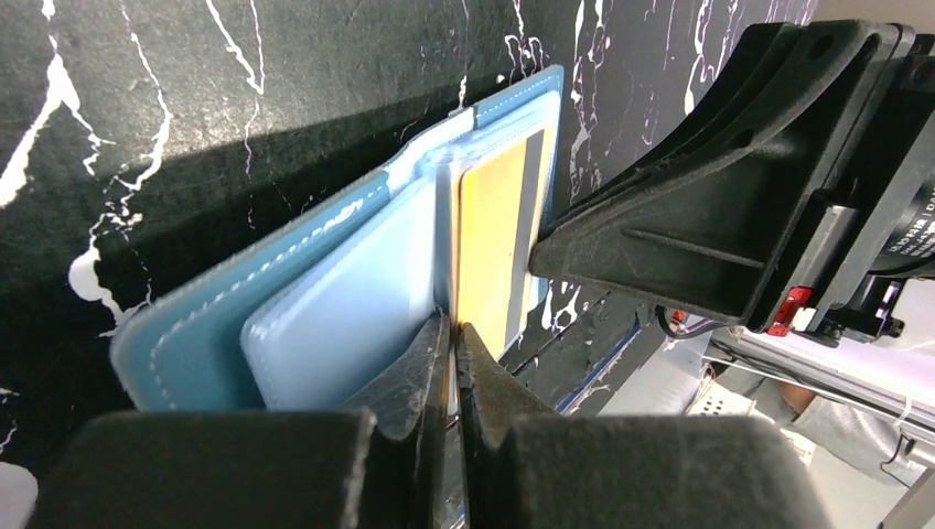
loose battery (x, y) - Not in this picture
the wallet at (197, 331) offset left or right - 0.045 meters left
